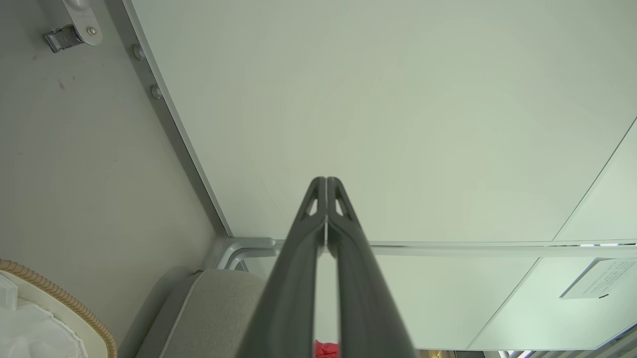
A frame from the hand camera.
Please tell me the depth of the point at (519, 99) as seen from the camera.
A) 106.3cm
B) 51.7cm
B) 51.7cm
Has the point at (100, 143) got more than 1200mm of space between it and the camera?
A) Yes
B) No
B) No
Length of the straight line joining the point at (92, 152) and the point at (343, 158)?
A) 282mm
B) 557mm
B) 557mm
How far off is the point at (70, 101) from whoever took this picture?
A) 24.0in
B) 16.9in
B) 16.9in
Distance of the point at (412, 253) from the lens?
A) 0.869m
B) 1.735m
A) 0.869m
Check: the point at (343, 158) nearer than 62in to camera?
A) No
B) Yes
B) Yes
